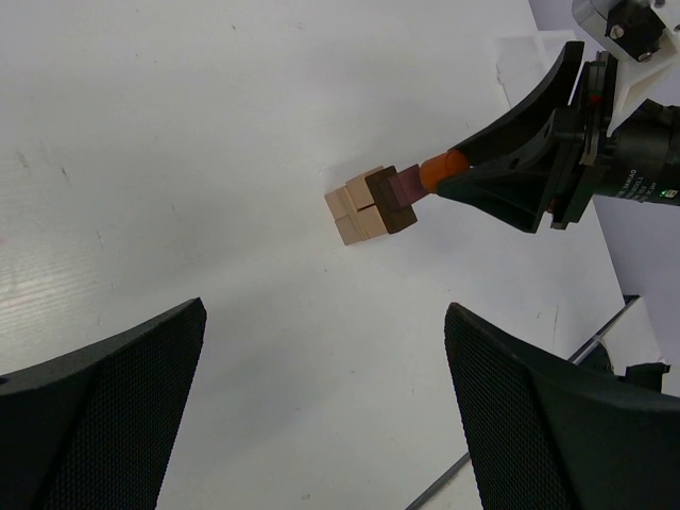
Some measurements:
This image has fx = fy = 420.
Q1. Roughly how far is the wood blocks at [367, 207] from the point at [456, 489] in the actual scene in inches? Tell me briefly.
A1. Between the wood blocks at [367, 207] and the point at [456, 489], the distance is 14.1 inches.

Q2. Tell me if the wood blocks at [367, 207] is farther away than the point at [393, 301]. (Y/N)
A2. N

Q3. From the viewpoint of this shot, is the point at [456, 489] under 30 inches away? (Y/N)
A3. Y

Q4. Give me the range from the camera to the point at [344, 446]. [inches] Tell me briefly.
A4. In camera coordinates, the point at [344, 446] has a depth of 17.0 inches.

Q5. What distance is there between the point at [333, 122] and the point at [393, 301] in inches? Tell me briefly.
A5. The point at [333, 122] and the point at [393, 301] are 8.6 inches apart.

